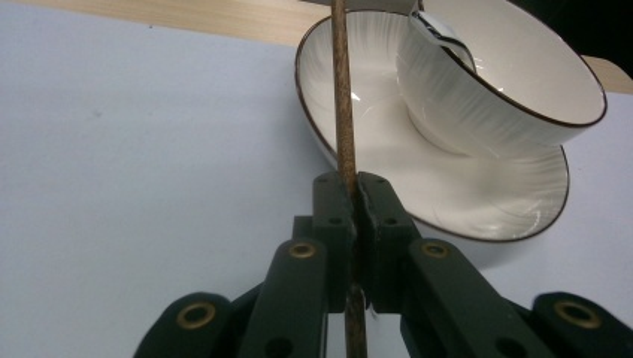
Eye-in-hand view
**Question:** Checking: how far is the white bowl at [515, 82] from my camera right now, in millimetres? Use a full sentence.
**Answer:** The range from the camera to the white bowl at [515, 82] is 208 mm.

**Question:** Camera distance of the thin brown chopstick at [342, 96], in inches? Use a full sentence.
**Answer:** The thin brown chopstick at [342, 96] sits 5.1 in from the camera.

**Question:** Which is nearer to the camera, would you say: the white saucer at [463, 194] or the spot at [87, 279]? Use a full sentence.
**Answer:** Of the spot at [87, 279] and the white saucer at [463, 194], the one nearer the lens is the spot at [87, 279].

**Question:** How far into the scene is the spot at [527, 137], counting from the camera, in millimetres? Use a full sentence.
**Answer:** Along the camera's viewing axis, the spot at [527, 137] is 152 mm out.

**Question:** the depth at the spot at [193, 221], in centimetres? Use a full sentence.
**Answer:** The spot at [193, 221] sits 14.6 cm from the camera.

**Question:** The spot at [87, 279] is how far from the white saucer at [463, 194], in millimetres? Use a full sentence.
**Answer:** Taking depth into account, the white saucer at [463, 194] and the spot at [87, 279] are 192 mm apart.

